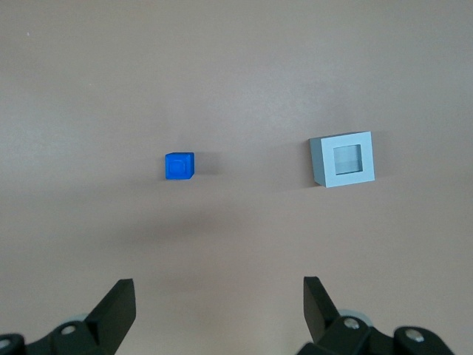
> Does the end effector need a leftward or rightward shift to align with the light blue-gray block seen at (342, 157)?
right
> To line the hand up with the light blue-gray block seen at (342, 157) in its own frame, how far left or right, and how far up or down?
right: 19 cm; up: 4 cm
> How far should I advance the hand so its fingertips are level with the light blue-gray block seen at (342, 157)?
37 cm
